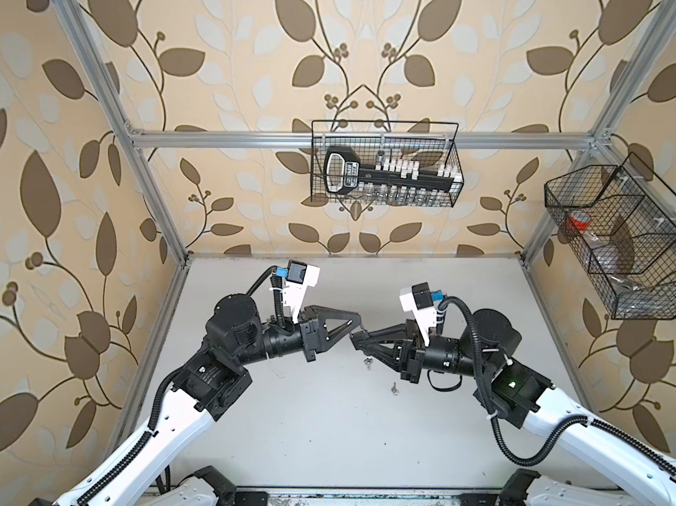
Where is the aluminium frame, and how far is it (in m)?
(176, 282), 1.231 m
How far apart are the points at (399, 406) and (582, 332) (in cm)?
56.2
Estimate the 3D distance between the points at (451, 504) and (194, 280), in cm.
95.4
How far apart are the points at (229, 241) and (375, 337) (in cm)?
79.5
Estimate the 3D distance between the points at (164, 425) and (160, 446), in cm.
2.6
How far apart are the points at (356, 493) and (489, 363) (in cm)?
45.1
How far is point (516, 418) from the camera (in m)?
0.518
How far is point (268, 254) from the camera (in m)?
1.263
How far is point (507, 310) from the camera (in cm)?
109.1
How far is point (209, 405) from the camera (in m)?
0.472
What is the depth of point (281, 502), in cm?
76.8
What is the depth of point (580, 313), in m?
1.015
